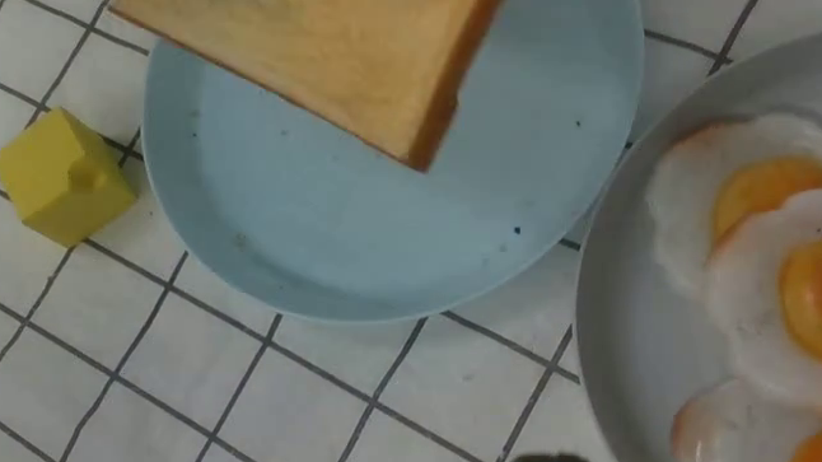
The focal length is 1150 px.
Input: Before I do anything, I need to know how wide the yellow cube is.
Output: In reality, the yellow cube is 1.7 in wide.
